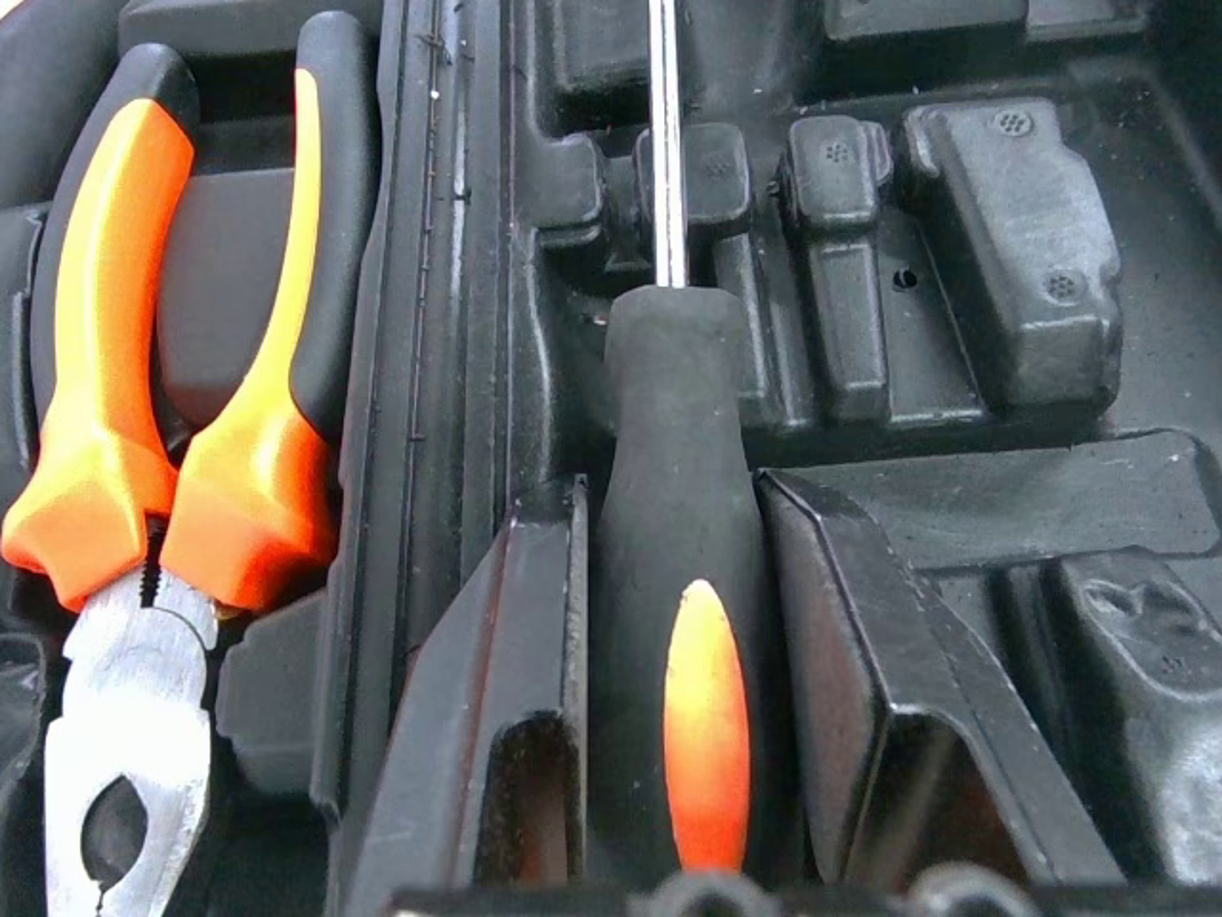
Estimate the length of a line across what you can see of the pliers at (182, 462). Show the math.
True size ~ 3.9 cm
Edge pixels: (40, 448), (325, 478)
Apparent size = sqrt((325 - 40)**2 + (478 - 448)**2) = 287 px
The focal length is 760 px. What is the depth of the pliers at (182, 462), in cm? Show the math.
Depth = focal length * true size / apparent size = 760 * 3.9 / 287 = 10.3 cm
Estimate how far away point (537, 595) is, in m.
0.070
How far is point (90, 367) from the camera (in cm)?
10.7
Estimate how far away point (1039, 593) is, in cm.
9.3
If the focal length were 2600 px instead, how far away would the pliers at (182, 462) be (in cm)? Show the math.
Depth = focal length * true size / apparent size = 2600 * 3.9 / 287 = 35.3 cm
